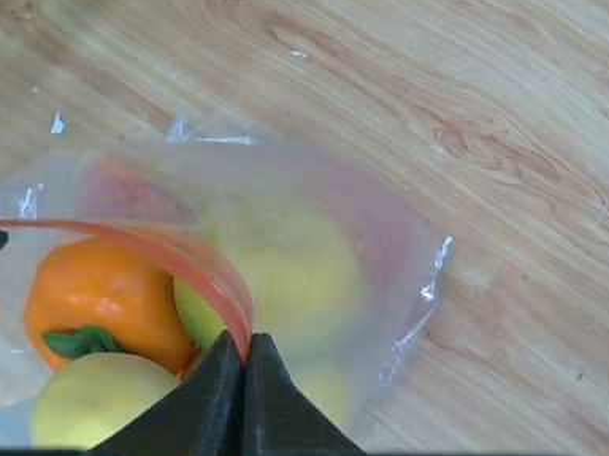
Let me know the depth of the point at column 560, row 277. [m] ~0.379 m
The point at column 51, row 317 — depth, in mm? ~258 mm
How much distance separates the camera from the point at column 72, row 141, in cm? ~38.2 cm
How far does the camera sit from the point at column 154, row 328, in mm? ~254 mm
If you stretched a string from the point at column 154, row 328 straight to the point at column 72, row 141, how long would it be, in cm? ~18.0 cm
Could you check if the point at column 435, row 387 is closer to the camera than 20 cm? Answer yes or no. no
